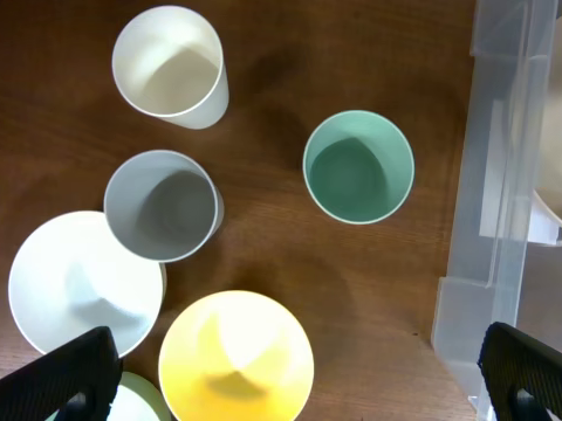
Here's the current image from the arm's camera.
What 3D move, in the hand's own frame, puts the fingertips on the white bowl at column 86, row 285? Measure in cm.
left by 19.3 centimetres, down by 13.4 centimetres, forward by 20.0 centimetres
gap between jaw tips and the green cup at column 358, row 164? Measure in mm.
258 millimetres
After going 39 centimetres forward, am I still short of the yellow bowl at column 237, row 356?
no
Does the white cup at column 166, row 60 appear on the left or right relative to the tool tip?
left
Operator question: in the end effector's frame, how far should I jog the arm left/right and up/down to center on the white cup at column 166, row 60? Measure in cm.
left by 11.4 centimetres, up by 4.7 centimetres
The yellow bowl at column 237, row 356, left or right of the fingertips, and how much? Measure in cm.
left by 5.9 centimetres
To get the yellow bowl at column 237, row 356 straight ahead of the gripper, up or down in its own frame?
down
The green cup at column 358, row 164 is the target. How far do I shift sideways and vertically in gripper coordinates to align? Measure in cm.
right by 4.8 centimetres, down by 3.8 centimetres
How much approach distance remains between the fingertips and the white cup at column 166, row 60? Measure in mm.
266 millimetres
